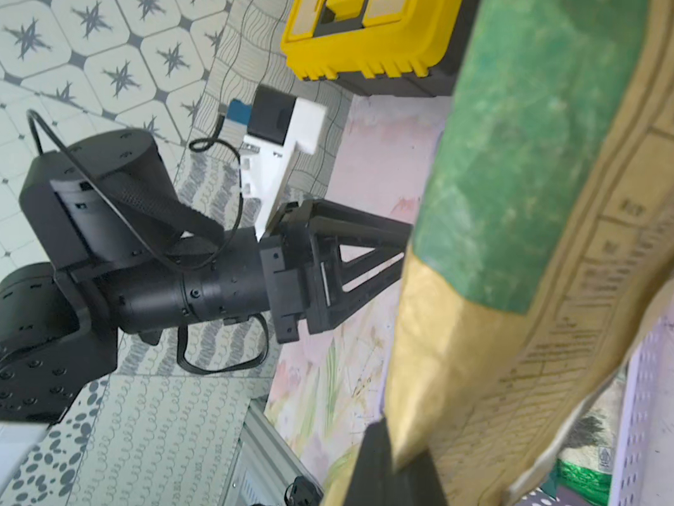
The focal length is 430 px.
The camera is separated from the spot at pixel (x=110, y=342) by 30.1 cm.
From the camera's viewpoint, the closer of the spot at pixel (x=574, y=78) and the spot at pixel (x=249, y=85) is the spot at pixel (x=574, y=78).
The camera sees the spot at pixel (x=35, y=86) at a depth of 61.6 cm.
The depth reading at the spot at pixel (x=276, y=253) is 27.6 cm.
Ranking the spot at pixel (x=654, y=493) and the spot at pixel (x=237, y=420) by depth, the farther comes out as the spot at pixel (x=237, y=420).
